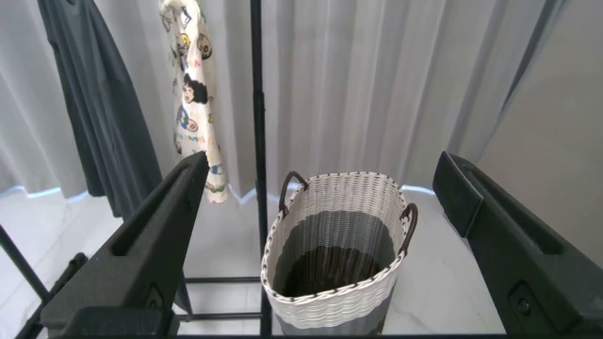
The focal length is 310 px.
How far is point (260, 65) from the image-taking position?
2.151 feet

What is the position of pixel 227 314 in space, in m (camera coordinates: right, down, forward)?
(-0.244, 0.483, 1.010)

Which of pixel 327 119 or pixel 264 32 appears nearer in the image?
pixel 264 32

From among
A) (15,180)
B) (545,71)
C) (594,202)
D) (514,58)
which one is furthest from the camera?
(15,180)

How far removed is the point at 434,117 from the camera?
58.46 inches

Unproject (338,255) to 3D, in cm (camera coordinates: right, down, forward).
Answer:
(13.6, 30.3, 107.4)

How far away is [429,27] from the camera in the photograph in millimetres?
1254

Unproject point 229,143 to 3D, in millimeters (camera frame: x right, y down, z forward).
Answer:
(-327, -123, 1402)

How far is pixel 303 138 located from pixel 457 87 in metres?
0.73

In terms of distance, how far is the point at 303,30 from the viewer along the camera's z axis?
1.19 metres

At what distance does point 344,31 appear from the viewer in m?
1.20

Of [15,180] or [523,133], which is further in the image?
[15,180]

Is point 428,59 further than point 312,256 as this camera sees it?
Yes

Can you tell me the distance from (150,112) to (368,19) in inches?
38.71

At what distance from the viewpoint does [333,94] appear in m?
1.35

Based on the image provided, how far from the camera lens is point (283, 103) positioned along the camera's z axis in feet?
4.36

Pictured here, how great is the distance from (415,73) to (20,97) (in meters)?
1.70

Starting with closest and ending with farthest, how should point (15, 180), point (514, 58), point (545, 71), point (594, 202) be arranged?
point (594, 202)
point (545, 71)
point (514, 58)
point (15, 180)

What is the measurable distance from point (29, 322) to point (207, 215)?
68.8cm

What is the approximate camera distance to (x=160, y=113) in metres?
1.30

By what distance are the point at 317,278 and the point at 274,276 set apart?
28.9cm

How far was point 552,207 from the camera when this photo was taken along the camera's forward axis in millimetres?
967

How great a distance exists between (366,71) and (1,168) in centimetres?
177.0
